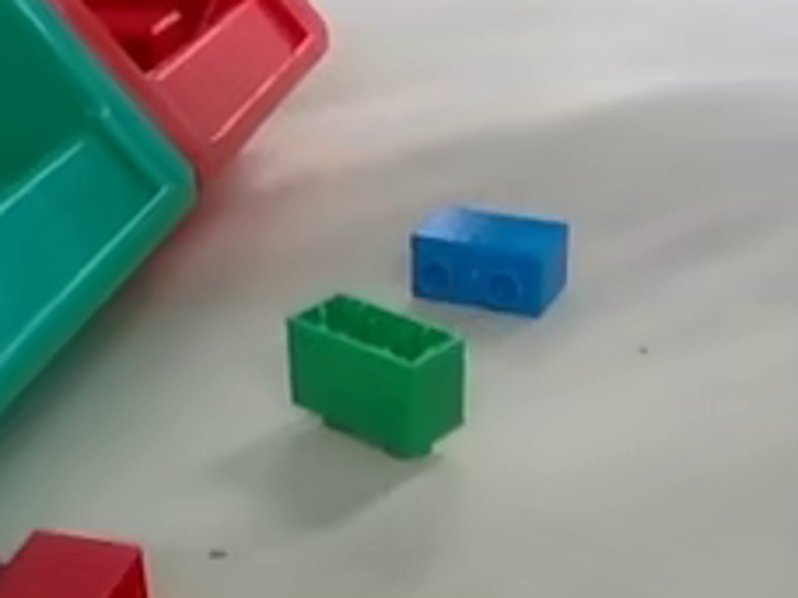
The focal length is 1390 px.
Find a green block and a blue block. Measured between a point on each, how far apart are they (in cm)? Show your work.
Green block: pixel (376, 368), depth: about 26.0 cm
Blue block: pixel (477, 260), depth: about 31.2 cm
Difference across the image: about 3.9 cm
Depth difference = 31.2 - 26.0 = 5.2 cm
Total distance = sqrt(difference across the image^2 + depth difference^2) = sqrt(3.9^2 + 5.2^2) = 6.5 cm
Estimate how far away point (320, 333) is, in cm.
26.8
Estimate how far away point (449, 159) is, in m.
0.40
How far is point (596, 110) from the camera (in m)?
0.42
